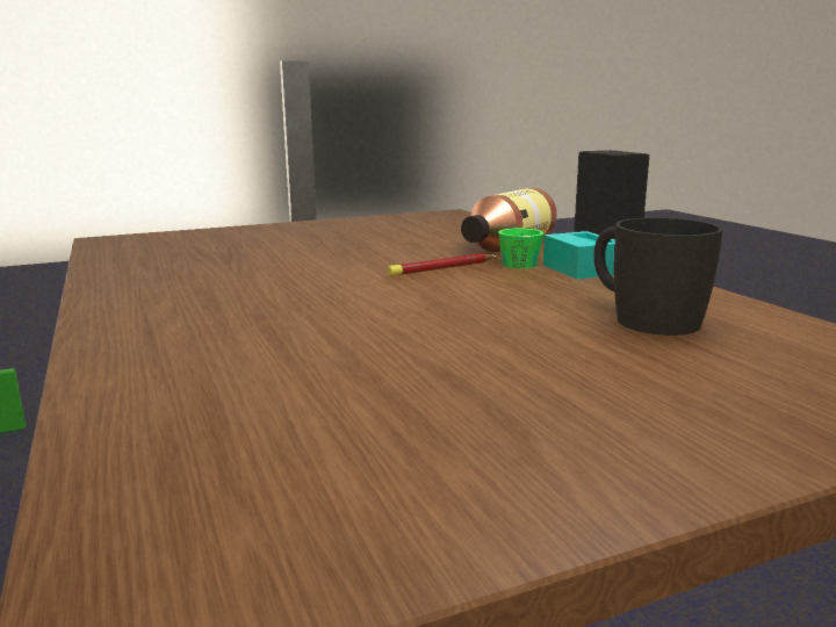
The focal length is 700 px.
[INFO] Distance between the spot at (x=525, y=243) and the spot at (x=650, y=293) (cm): 22.3
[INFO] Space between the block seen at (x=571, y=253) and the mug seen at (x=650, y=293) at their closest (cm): 7.5
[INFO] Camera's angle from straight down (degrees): 73
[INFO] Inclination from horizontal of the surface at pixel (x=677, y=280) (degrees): 86
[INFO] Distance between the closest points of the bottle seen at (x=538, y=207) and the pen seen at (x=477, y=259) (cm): 1.8
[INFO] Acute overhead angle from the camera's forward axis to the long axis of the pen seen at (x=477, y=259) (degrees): 60
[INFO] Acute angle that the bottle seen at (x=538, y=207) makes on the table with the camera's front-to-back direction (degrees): 39
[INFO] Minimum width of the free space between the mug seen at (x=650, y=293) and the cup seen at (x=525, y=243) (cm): 12.5
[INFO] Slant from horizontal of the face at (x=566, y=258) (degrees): 90
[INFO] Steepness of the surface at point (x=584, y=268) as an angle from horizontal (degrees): 90
